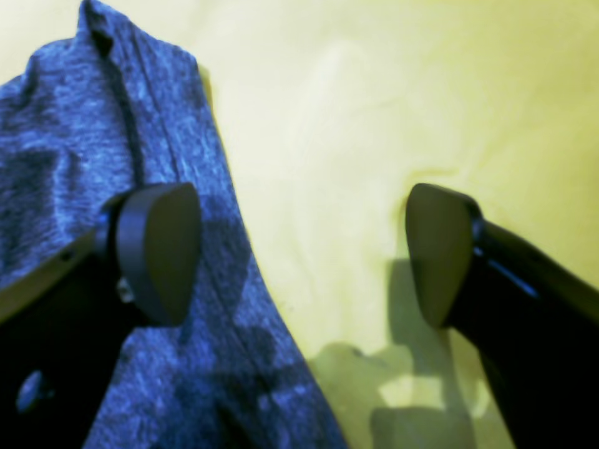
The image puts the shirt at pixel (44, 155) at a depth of 132 millimeters.
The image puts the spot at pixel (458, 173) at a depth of 131 millimeters.
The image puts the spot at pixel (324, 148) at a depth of 138 millimeters.
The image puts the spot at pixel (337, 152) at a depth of 137 millimeters.
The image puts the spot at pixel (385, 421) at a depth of 129 millimeters.
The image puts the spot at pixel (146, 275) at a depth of 75 millimeters.
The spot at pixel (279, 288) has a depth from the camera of 137 millimeters.
